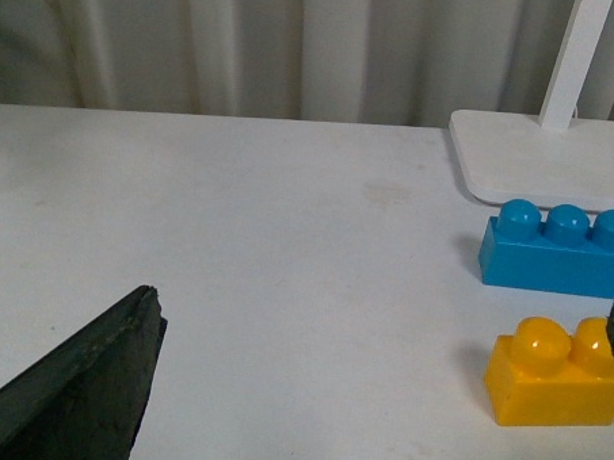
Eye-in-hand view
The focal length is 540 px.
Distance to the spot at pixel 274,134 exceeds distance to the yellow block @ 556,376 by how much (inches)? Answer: 12 inches
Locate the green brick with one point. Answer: no green brick in this image
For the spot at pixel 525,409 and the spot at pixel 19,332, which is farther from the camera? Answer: the spot at pixel 19,332
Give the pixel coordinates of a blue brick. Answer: 560,252
